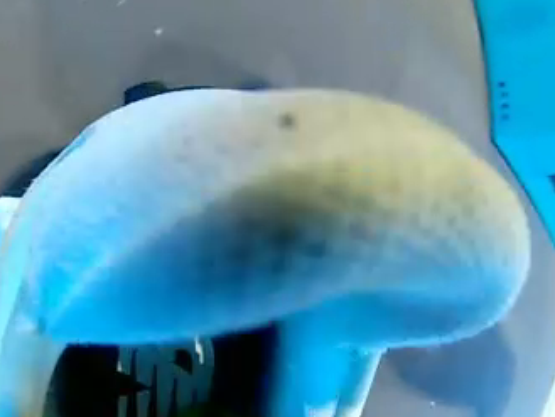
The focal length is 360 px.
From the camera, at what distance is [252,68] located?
156 millimetres

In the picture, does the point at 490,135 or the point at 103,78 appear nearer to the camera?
the point at 103,78

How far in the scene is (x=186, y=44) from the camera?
139 mm

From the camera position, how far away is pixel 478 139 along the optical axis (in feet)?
0.929

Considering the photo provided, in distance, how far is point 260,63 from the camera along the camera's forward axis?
0.159 m

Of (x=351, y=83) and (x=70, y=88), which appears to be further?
(x=351, y=83)

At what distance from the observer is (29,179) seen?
0.335 ft

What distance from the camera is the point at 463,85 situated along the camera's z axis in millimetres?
278

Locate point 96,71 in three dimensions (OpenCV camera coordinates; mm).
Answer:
(-66, -56, 118)

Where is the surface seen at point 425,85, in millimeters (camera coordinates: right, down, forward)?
(112, -94, 238)

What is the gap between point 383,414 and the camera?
19.8cm

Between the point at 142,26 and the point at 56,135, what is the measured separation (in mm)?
60

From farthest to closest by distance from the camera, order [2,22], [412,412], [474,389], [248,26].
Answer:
[474,389] > [412,412] > [248,26] > [2,22]

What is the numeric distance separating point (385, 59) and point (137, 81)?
15.9 centimetres

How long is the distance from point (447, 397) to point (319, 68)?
0.880 ft

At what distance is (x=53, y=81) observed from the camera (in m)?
0.108

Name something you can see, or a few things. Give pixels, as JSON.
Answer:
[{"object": "raised tongue", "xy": [274, 218]}]

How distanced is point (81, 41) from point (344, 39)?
14.2 cm
